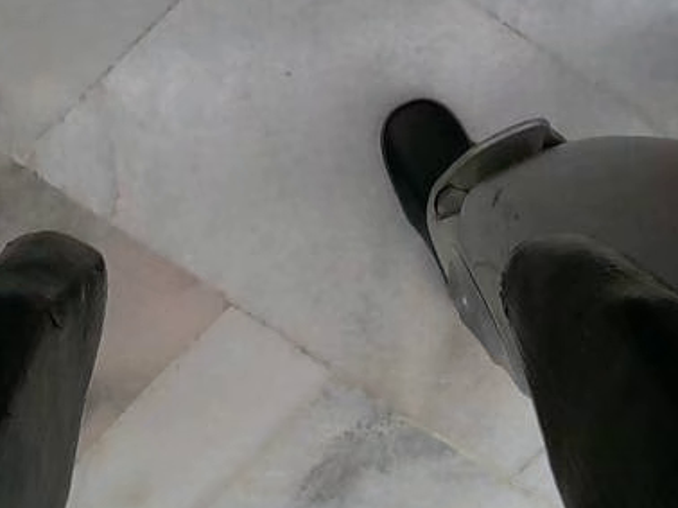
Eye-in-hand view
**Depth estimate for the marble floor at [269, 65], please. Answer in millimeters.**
approximately 600 millimeters

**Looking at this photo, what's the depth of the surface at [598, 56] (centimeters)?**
approximately 60.1 centimeters

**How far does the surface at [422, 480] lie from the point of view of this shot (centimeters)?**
approximately 68.4 centimeters

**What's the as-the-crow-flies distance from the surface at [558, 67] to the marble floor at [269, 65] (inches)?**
approximately 9.2 inches

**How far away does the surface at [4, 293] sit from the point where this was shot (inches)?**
approximately 2.9 inches

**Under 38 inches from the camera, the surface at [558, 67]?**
yes

